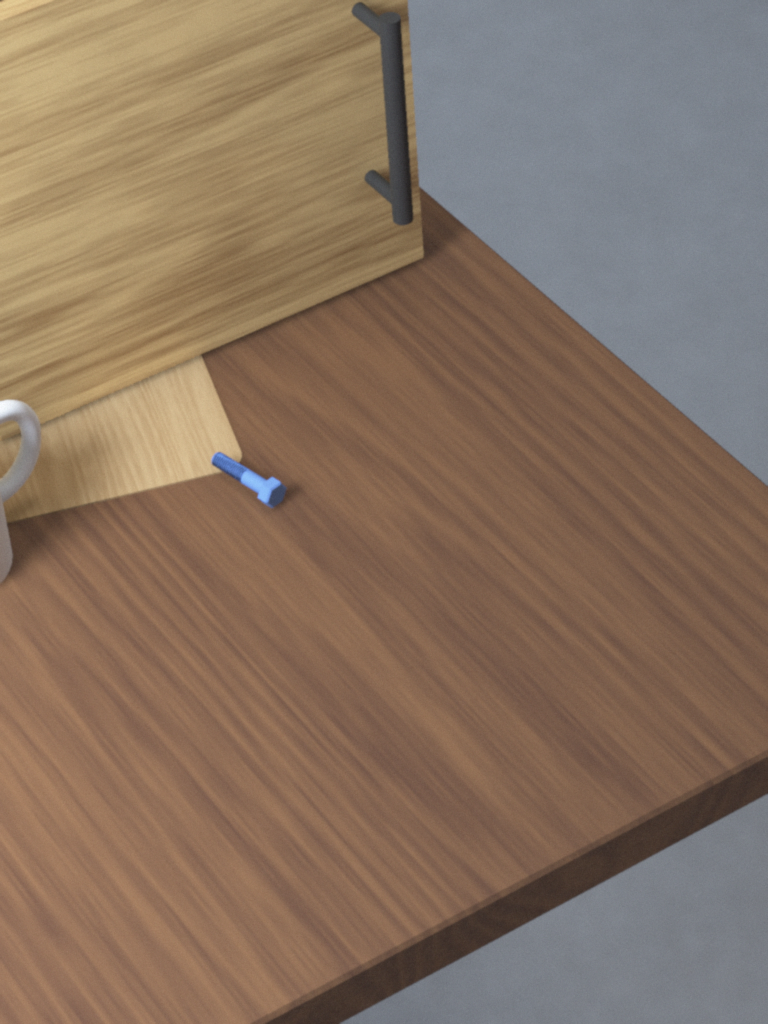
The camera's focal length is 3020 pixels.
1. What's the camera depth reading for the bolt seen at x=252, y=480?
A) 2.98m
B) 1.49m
B) 1.49m
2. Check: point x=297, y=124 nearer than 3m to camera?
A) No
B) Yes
B) Yes
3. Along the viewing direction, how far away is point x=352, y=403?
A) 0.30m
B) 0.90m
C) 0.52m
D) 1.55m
D) 1.55m
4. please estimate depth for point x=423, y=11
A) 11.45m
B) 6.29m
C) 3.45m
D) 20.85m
C) 3.45m
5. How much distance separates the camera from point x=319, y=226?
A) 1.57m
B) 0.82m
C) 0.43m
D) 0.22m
A) 1.57m
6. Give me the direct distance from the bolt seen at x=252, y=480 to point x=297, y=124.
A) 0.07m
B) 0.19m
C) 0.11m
B) 0.19m
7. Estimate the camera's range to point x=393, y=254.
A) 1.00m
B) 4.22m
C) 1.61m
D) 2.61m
C) 1.61m
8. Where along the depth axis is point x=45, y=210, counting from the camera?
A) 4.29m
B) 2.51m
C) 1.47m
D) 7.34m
C) 1.47m
